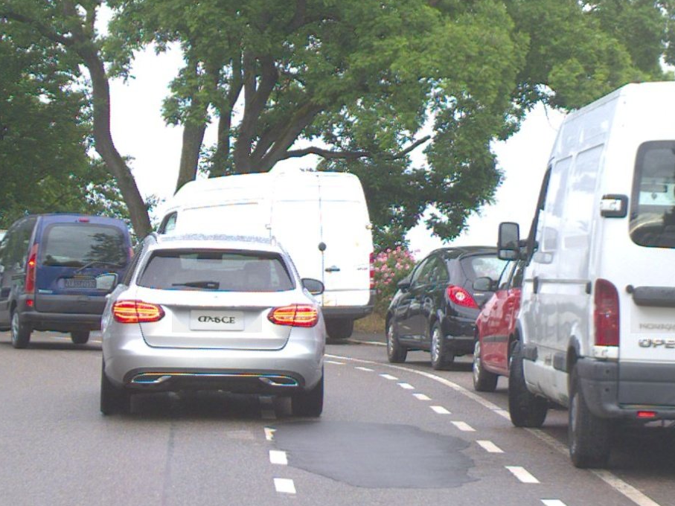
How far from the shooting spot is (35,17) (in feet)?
182

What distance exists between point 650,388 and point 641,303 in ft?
1.70

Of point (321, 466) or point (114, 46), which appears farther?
point (114, 46)

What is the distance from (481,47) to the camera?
4343 centimetres

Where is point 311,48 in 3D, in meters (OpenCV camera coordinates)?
(-0.48, -3.81, 47.85)

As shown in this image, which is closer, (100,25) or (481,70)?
(481,70)

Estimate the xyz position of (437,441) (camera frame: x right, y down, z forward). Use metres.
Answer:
(0.70, 1.32, 17.96)

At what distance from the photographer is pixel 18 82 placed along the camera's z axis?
55.6 metres

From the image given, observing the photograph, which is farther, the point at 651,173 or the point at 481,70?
the point at 481,70

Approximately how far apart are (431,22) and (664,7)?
640 cm

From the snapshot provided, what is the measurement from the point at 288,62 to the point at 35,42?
8.50m

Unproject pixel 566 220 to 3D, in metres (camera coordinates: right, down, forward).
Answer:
(1.68, -0.23, 18.66)

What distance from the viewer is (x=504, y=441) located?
18171 mm

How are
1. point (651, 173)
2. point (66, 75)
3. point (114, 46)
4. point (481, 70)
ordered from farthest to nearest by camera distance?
point (66, 75)
point (114, 46)
point (481, 70)
point (651, 173)

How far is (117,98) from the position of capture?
52.4 metres

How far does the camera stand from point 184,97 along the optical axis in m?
45.8

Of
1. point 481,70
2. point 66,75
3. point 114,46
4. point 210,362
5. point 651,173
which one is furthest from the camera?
point 66,75

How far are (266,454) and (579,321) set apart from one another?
90.5 inches

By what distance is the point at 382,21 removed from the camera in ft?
148

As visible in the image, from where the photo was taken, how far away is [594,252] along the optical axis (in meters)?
16.5

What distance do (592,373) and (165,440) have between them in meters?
3.03

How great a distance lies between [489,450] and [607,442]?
4.74 ft

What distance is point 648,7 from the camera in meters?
50.4
